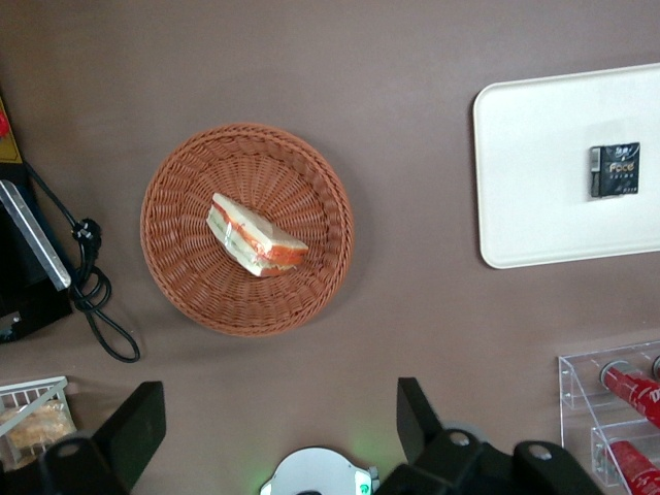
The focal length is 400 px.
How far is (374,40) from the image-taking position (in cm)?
55.2

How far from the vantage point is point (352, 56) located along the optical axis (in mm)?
556

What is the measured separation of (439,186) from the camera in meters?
0.589

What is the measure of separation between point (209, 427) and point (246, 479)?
0.113 metres

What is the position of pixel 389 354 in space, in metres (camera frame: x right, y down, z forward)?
(0.090, 0.162, 0.638)

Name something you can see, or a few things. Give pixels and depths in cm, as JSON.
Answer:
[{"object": "small black packet", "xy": [616, 170], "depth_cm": 55.8}, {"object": "sandwich", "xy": [255, 235], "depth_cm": 48.9}, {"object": "round reddish-brown wicker basket", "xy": [259, 166], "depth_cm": 56.7}, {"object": "cream tray", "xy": [526, 175], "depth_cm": 58.5}]

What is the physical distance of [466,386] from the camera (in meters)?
0.647

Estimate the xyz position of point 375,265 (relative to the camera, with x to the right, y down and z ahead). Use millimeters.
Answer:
(66, 19, 611)

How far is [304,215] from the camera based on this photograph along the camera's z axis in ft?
1.901

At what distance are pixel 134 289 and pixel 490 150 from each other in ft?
1.886

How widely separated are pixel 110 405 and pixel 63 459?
0.663m

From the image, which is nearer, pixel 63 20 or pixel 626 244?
pixel 63 20

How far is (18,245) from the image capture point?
54.5 centimetres

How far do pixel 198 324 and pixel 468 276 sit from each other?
42.7 centimetres

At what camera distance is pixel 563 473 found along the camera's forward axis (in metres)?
0.091

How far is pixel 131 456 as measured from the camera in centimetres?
11.9

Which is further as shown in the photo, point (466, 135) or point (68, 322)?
point (68, 322)

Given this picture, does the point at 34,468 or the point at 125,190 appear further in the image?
the point at 125,190
